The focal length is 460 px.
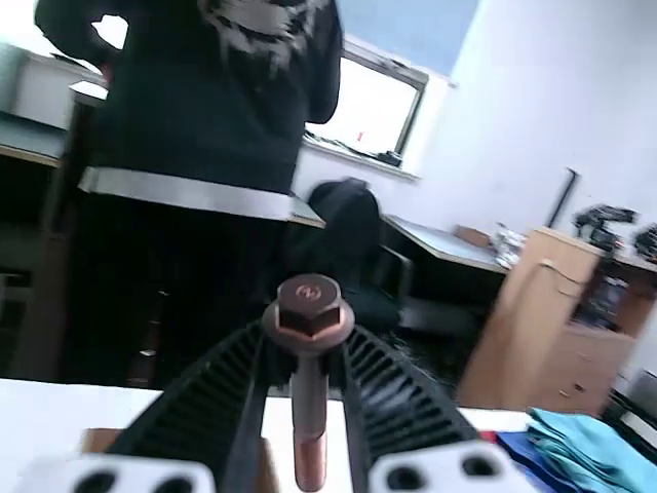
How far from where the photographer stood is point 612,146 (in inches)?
99.26

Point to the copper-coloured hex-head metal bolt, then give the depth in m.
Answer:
[306,340], 0.114 m

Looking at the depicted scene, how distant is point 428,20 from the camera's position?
2.052 meters

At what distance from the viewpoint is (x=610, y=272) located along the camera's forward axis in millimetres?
1814

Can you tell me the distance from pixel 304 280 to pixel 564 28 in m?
2.624

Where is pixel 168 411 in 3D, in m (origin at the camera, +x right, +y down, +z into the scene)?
(-0.031, 0.032, 0.091)

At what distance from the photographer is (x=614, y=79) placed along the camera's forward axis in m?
2.405

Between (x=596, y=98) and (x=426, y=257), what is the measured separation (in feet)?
4.145

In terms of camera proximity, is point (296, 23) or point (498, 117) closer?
point (296, 23)

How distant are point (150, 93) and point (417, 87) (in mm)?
1641

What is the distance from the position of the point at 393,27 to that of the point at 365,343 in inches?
85.10

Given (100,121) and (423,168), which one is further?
(423,168)

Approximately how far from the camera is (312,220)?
152.1cm

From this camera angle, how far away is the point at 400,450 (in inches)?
3.22

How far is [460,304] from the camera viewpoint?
2.394 metres

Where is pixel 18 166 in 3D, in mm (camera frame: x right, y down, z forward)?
(-877, -223, 1313)

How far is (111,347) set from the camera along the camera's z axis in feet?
3.016

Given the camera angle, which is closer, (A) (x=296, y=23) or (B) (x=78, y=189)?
(A) (x=296, y=23)
